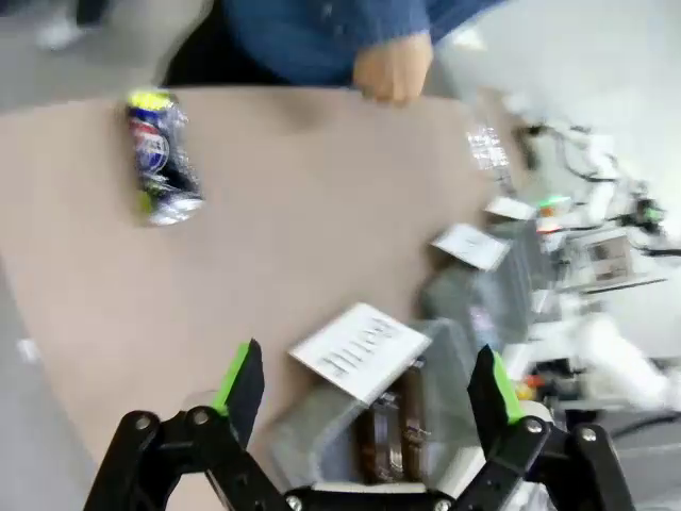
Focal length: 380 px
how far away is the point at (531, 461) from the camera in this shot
0.078 m.

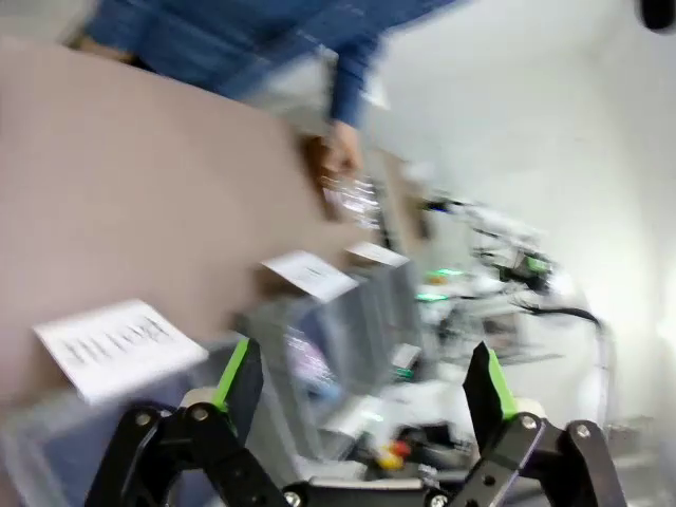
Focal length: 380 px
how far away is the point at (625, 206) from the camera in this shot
2.140 m.

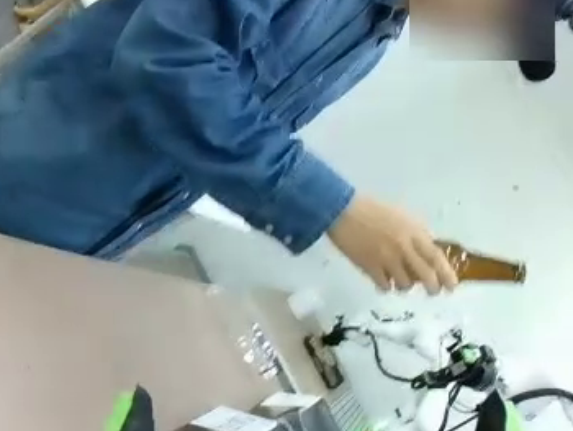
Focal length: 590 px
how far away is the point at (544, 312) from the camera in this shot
3.196 m.

